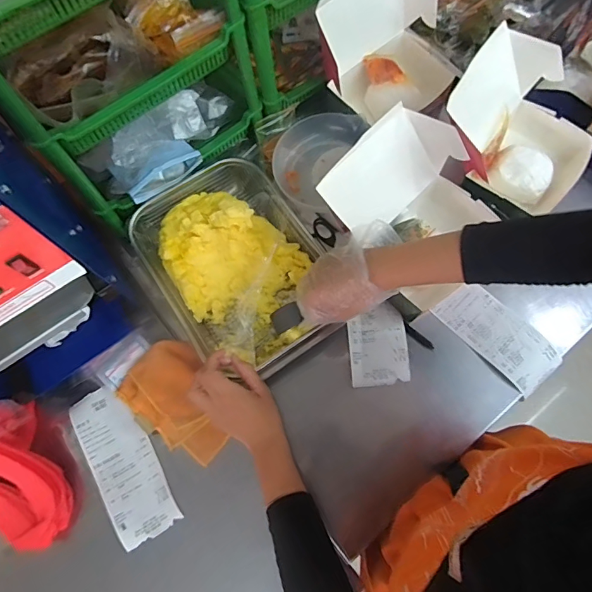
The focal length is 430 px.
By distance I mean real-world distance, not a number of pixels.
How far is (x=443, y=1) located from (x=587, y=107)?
31.1cm

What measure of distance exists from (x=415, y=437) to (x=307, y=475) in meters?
0.15

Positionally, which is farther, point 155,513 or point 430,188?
point 430,188

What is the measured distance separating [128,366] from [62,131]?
0.30 meters

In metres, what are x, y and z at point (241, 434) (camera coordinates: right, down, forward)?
(-0.065, 0.167, 0.518)

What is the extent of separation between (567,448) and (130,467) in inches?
19.61

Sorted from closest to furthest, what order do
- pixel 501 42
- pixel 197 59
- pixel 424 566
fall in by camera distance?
1. pixel 424 566
2. pixel 197 59
3. pixel 501 42

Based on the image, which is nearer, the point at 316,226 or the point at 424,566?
the point at 424,566

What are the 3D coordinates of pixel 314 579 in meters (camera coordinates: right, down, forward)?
(0.019, 0.289, 0.438)

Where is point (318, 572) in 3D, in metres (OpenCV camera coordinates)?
(0.023, 0.284, 0.443)

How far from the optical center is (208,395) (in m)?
0.51

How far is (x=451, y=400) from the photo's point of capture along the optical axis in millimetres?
584

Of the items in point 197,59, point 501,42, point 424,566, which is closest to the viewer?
point 424,566

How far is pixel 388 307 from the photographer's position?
0.61 metres

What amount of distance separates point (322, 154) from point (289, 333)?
292 millimetres

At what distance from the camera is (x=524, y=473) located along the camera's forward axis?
31.9 centimetres

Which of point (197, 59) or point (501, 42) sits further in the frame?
point (501, 42)

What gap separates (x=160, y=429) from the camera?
1.858ft

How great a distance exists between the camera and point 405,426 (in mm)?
576

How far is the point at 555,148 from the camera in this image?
0.67 meters

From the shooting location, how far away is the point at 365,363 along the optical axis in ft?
1.92

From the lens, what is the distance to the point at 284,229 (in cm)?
62.7

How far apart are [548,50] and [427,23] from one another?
0.19m
